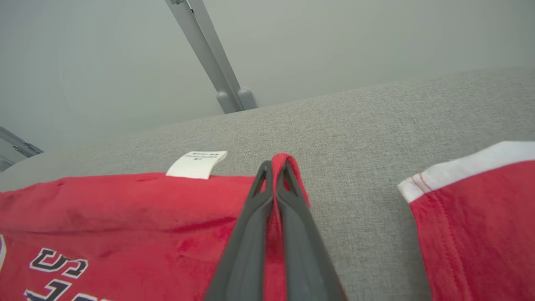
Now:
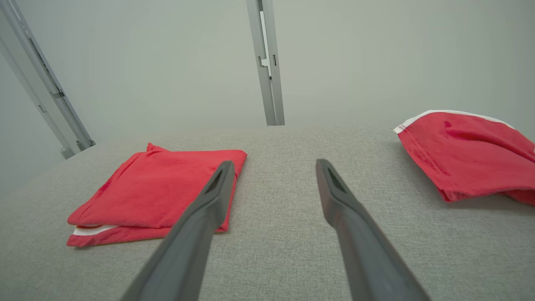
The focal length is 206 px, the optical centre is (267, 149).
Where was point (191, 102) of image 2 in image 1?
[104, 78]
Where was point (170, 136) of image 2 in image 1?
[49, 168]
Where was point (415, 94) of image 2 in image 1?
[429, 15]
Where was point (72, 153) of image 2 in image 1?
[10, 161]
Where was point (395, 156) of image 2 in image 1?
[401, 254]
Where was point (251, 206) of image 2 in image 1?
out of view
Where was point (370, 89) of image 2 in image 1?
[357, 15]
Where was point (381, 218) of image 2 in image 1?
out of view
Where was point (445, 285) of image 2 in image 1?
out of view
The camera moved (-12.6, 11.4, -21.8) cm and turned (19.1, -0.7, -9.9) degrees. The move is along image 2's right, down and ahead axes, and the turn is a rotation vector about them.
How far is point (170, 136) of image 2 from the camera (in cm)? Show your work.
In image 1: (49, 168)
Lens distortion: too large to triangulate
Depth by eye ~ 54.2 cm
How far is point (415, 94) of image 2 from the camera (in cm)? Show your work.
In image 1: (429, 15)
Lens distortion: too large to triangulate
Depth by eye ~ 67.1 cm
